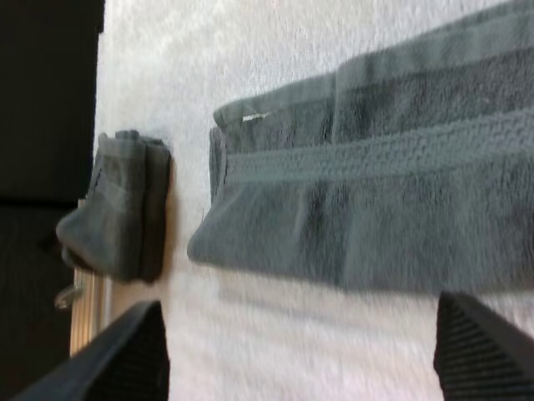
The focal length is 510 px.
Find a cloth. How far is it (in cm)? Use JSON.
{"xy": [379, 173], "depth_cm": 30.0}
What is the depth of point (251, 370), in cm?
39.2
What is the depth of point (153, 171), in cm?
50.2
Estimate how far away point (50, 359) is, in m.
1.190
